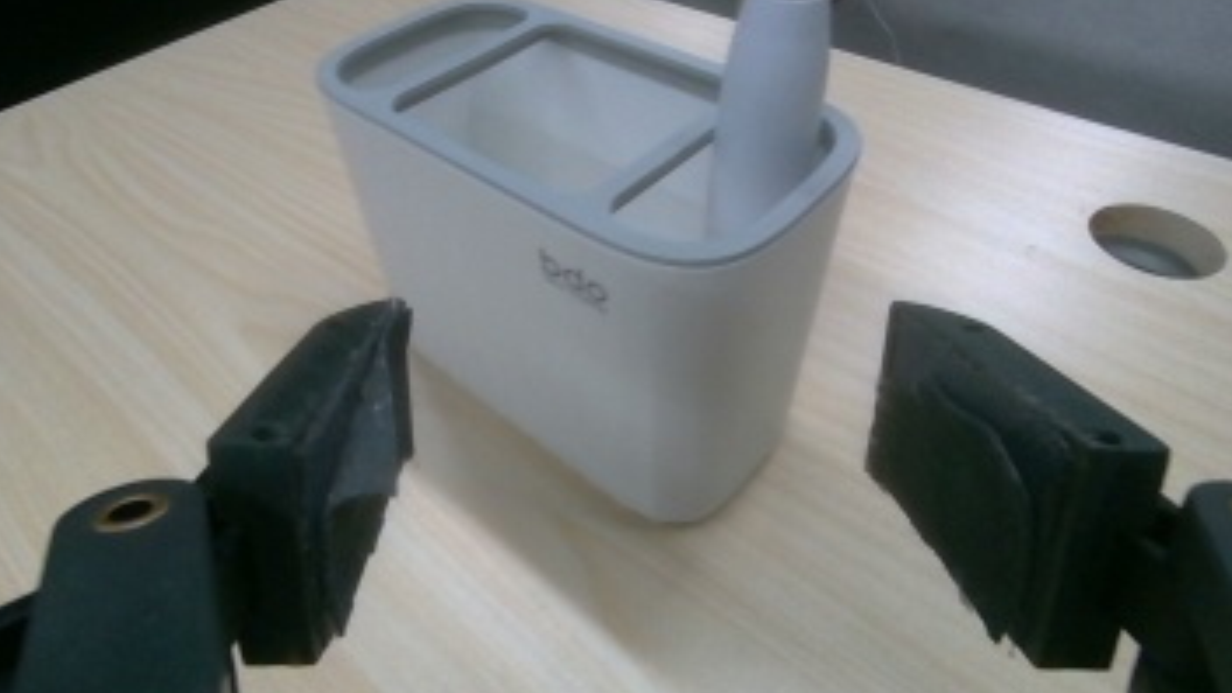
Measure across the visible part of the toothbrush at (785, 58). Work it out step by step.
Real span ~ 2.1 cm
Edge pixels: (728, 51), (829, 65)
Span in pixels = sqrt((829 - 728)**2 + (65 - 51)**2) = 102 px
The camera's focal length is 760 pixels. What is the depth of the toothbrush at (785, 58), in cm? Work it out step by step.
Distance = focal length * real span / span in pixels = 760 * 2.1 / 102 = 15.6 cm
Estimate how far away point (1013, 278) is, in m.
0.30
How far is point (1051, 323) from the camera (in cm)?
28.5
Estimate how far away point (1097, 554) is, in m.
0.07
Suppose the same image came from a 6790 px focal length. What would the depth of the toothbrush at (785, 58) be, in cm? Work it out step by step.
Distance = focal length * real span / span in pixels = 6790 * 2.1 / 102 = 139.8 cm
